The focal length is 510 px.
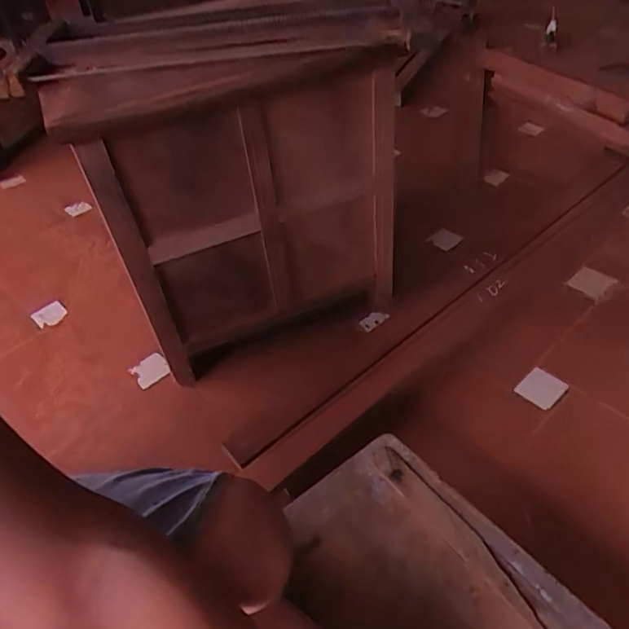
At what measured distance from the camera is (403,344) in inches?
35.50

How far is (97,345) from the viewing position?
0.990 meters

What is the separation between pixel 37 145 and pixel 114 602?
4.945 ft

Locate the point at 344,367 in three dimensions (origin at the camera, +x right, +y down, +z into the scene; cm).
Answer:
(5.3, 9.5, 91.6)

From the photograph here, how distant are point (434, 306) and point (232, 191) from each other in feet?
1.383

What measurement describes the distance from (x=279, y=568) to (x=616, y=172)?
3.993 feet

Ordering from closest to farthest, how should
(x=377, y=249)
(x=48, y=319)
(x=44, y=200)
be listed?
(x=377, y=249), (x=48, y=319), (x=44, y=200)

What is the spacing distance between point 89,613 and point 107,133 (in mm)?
507

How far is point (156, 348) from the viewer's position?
0.962m

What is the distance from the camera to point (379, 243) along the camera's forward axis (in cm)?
91.3

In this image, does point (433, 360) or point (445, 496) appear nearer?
point (445, 496)

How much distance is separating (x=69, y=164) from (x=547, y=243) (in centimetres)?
124.5

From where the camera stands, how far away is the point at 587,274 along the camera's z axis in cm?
102.9

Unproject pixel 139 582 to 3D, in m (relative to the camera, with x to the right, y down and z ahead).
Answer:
(-0.099, 0.152, 0.293)

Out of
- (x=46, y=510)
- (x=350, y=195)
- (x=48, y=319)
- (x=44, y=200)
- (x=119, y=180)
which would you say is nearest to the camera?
(x=46, y=510)

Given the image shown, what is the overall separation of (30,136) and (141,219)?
41.57 inches

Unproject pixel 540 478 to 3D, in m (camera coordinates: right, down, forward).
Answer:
(0.341, 0.248, 0.777)

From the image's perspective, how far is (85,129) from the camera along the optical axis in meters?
0.603

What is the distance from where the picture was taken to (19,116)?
148.4 centimetres

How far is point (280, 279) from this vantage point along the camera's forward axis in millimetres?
828

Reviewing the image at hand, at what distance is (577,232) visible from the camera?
3.688ft

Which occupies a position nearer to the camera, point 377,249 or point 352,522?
point 352,522

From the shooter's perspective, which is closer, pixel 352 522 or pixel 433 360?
pixel 352 522
